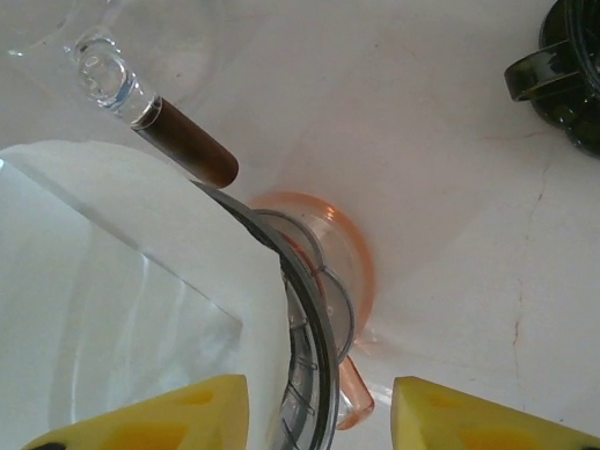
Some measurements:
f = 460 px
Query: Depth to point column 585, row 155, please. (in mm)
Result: 240
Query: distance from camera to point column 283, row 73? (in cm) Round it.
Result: 28
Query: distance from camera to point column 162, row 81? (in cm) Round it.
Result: 30
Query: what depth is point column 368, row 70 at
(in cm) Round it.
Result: 27
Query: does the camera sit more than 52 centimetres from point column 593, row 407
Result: No.
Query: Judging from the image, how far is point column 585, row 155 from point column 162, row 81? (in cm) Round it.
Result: 26
